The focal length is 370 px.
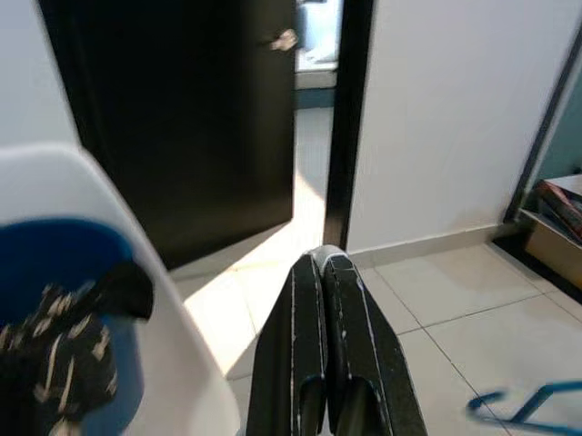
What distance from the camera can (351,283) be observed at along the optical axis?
0.084 m

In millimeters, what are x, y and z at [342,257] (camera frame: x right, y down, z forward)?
(14, 11, 99)

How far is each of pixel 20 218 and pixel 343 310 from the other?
719 millimetres

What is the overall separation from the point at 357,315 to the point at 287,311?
1.5 centimetres

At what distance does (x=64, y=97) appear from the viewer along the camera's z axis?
91.6 centimetres

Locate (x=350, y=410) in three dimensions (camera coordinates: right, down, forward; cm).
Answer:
(1.0, 3.4, 6.4)

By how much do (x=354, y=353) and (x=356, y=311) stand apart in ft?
0.034

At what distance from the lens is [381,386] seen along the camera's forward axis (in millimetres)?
64

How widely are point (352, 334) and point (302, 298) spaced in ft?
0.047

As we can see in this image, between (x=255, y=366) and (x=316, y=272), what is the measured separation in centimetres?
2.9

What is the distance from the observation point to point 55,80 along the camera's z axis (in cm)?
89.2

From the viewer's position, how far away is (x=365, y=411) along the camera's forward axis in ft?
0.205

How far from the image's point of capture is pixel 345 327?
2.91 inches

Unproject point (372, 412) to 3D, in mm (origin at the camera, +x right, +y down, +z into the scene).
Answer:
(14, 33, 62)

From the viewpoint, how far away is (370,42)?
3.409ft

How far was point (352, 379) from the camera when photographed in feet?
0.215

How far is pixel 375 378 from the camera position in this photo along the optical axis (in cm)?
6.5

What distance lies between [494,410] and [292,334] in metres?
1.188
